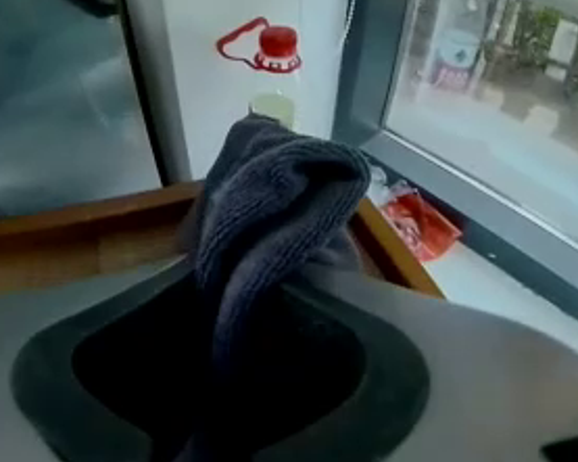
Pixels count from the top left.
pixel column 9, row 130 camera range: 156 millimetres
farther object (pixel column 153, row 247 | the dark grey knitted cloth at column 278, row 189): Pixel column 153, row 247
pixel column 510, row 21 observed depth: 384 millimetres
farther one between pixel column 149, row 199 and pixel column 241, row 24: Pixel column 241, row 24
